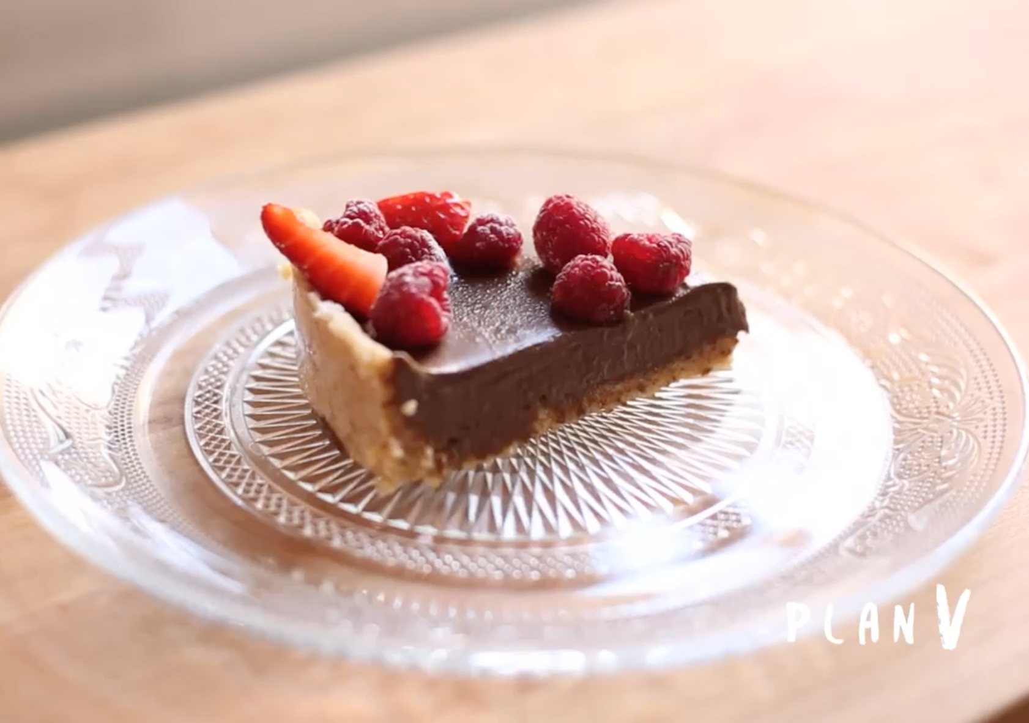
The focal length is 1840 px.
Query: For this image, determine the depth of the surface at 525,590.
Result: ~15.1 in
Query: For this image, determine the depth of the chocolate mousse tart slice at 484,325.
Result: ~17.1 in
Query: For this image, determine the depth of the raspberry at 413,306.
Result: ~16.4 in
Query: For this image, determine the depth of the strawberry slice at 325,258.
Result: ~17.1 in
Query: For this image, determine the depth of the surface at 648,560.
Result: ~15.5 in
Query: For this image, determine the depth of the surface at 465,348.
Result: ~16.7 in
